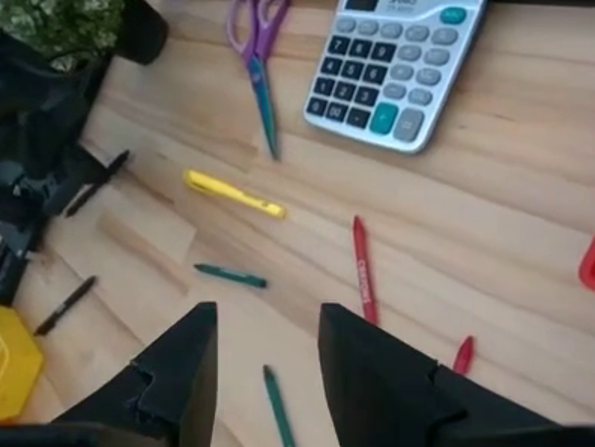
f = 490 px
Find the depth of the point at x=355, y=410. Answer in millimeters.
Roughly 86 millimeters.

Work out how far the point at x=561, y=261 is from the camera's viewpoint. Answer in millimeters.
Roughly 307 millimeters.

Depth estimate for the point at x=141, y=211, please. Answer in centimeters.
Roughly 54.7 centimeters.

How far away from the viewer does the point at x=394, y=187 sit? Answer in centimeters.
Roughly 37.8 centimeters.

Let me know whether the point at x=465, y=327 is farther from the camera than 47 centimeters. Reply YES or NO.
NO.

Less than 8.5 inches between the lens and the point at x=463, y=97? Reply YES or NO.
NO.

